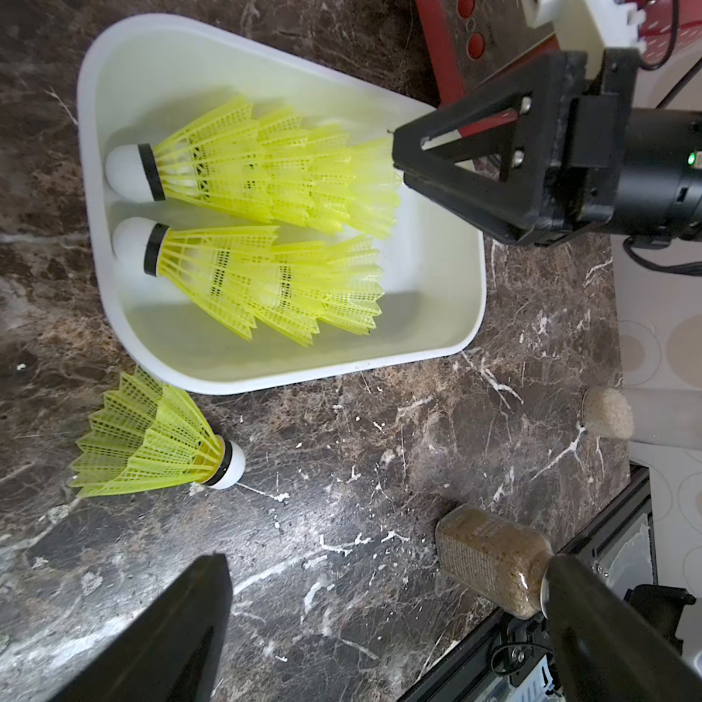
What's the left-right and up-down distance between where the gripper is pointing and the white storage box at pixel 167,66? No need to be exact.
You'd go 107 mm to the left and 117 mm up.
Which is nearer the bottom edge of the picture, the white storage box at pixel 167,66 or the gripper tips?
The gripper tips are closer to the bottom edge than the white storage box at pixel 167,66.
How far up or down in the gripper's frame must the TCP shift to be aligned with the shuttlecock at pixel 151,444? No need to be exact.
The up/down move of the end effector in its own frame that lines it up with the shuttlecock at pixel 151,444 is 26 mm down.
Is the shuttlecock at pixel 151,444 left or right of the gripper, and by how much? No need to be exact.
Approximately 104 mm to the left.
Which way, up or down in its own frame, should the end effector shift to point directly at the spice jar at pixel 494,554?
In the gripper's own frame, the vertical direction toward the spice jar at pixel 494,554 is down.
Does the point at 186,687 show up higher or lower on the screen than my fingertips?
The point at 186,687 is lower in the frame.
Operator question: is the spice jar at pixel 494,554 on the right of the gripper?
yes
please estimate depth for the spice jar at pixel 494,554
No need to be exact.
About 307 mm from the camera.
